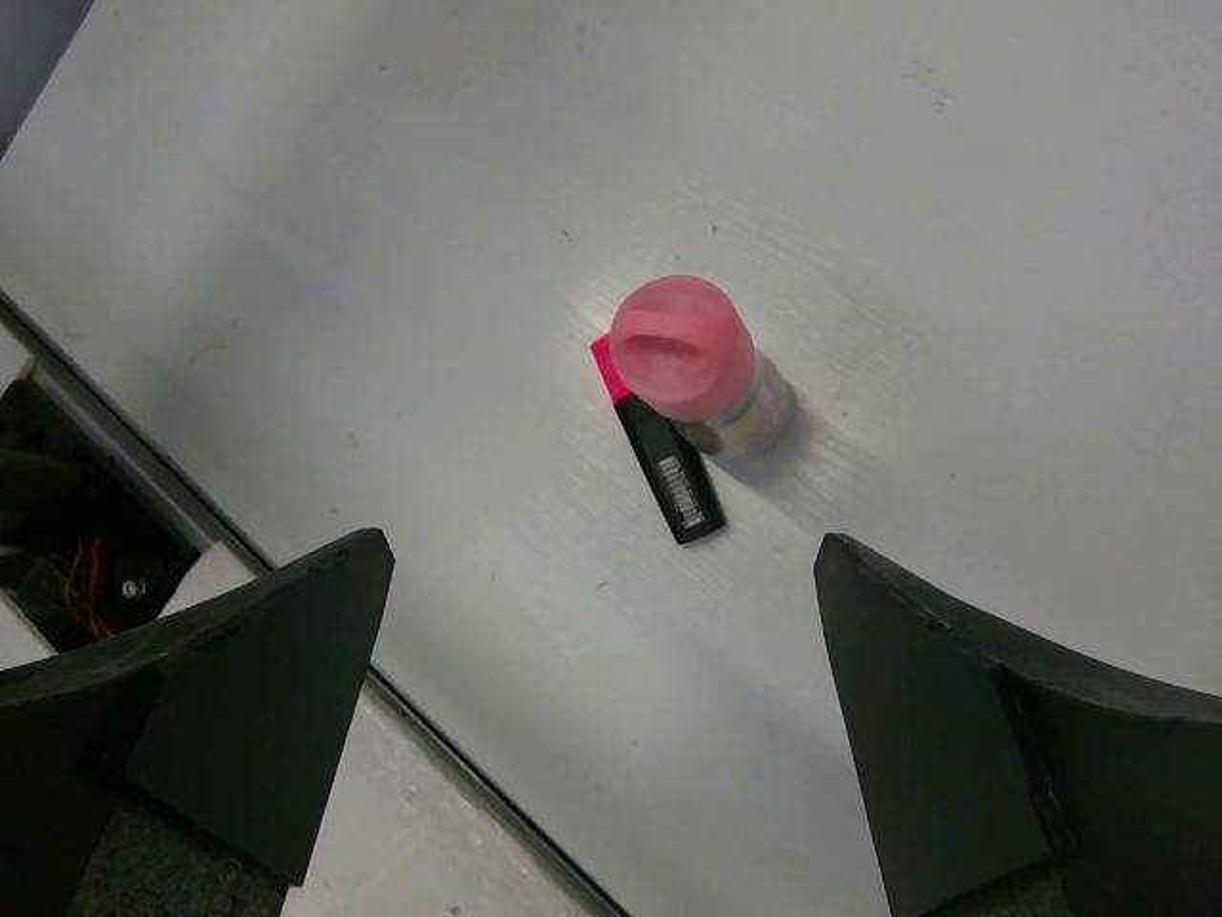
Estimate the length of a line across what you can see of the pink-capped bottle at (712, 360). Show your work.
Physical size: about 3.8 cm
Edge pixels: (649, 404), (749, 336)
Size in the image = sqrt((749 - 649)^2 + (404 - 336)^2) = 121 px
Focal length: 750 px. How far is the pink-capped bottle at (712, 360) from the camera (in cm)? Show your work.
Distance = focal length * physical size / size in the image = 750 * 3.8 / 121 = 23.6 cm
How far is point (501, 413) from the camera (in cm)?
38.3
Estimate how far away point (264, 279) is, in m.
0.446
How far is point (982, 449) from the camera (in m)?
0.310
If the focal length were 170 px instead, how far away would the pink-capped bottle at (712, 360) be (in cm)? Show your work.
Distance = focal length * physical size / size in the image = 170 * 3.8 / 121 = 5.3 cm
